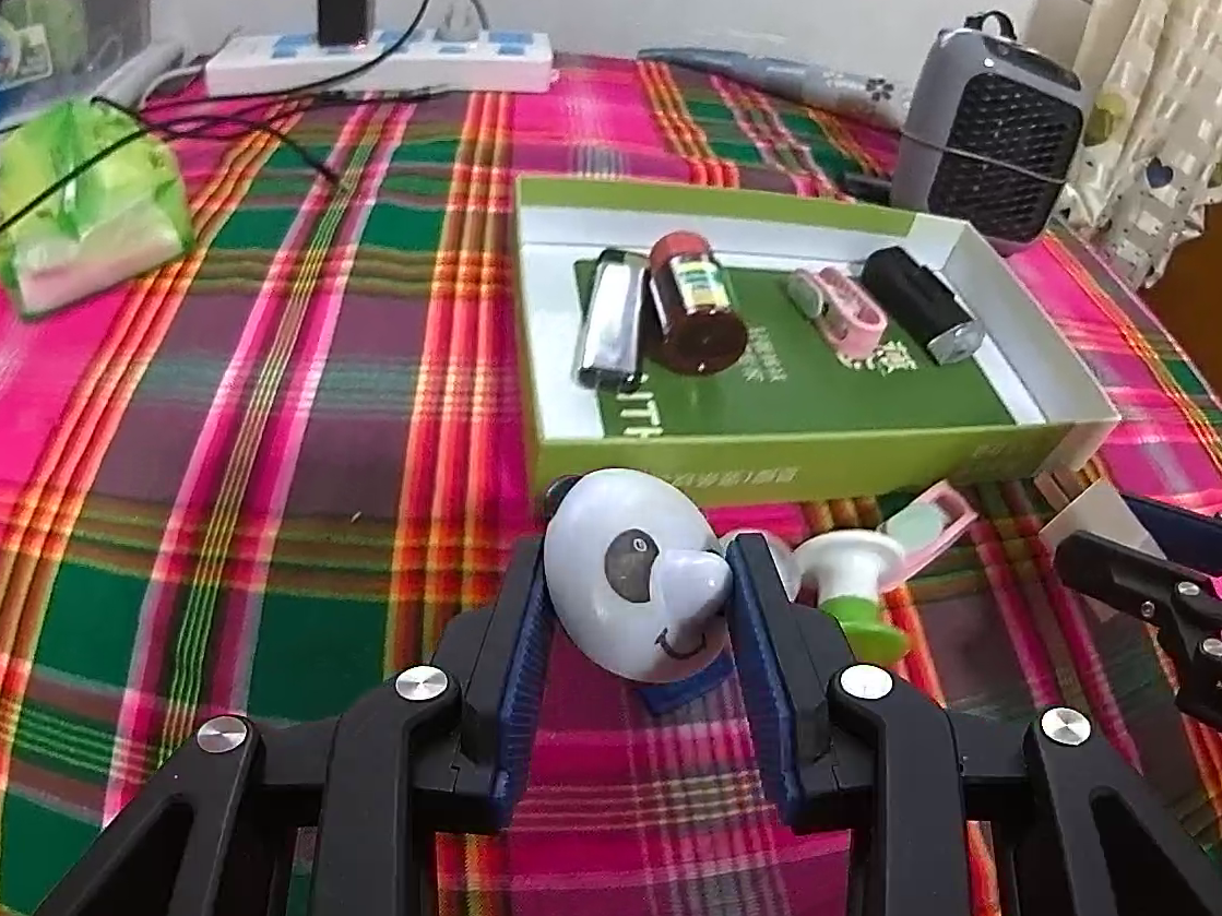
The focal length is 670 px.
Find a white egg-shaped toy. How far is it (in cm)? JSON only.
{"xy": [625, 589], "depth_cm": 10.6}
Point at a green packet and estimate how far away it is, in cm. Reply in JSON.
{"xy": [90, 195], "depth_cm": 20.9}
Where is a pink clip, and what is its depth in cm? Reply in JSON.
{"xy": [840, 308], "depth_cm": 27.2}
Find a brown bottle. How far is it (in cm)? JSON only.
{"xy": [692, 305], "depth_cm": 23.3}
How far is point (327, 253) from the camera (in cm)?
26.8
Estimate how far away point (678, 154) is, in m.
0.402
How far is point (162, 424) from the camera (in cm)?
19.1
